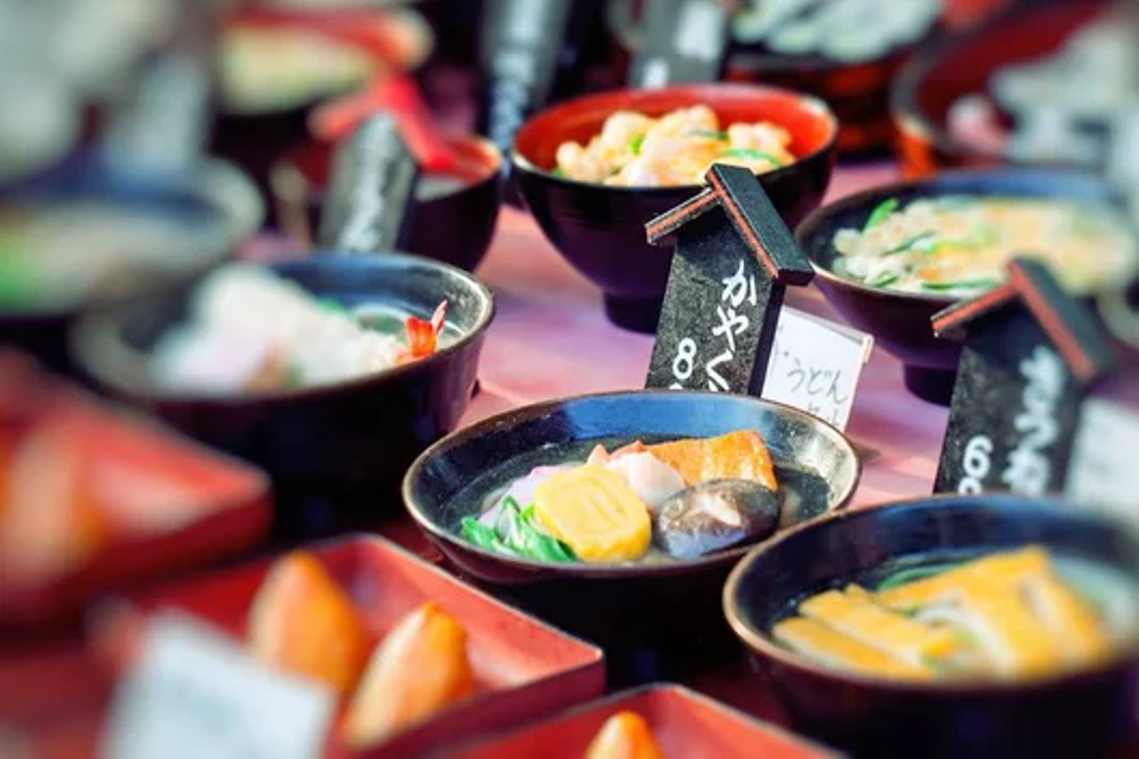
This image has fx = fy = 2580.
How far apart, point to point, are the bowl of udon noodles near (x=628, y=512) and the yellow tofu piece near (x=970, y=579)? Tell me briefly. Answer: Estimated: 15.8 cm.
Check the length of the yellow tofu piece near (x=970, y=579). Tell me briefly. Answer: Approximately 6.1 cm.
what is distance of the bowl of udon noodles near (x=628, y=512) to the camera
Answer in a sentence. Answer: The camera is 101.1 cm from the bowl of udon noodles near (x=628, y=512).
What length does the bowl of udon noodles near (x=628, y=512) have? Tell me briefly. Answer: Roughly 17.2 cm at its longest.
